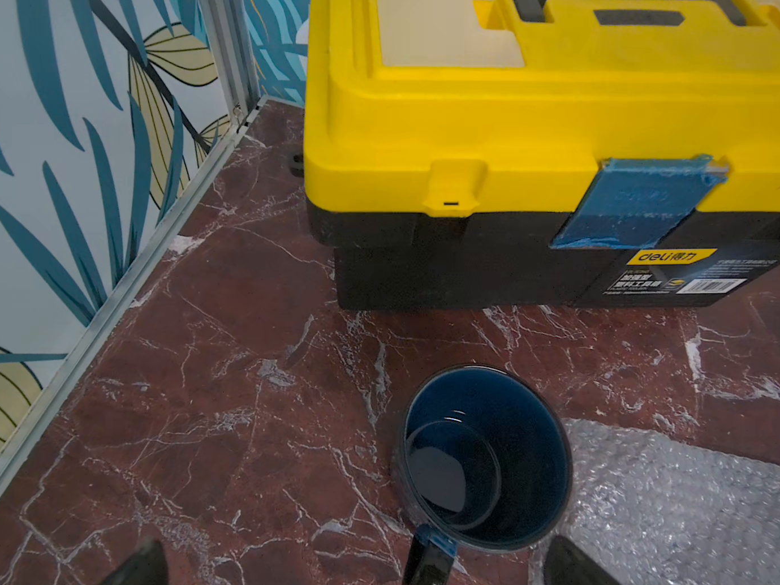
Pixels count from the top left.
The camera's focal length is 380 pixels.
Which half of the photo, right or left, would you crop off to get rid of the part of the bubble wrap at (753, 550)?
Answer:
right
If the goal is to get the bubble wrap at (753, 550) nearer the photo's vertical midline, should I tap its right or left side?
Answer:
right
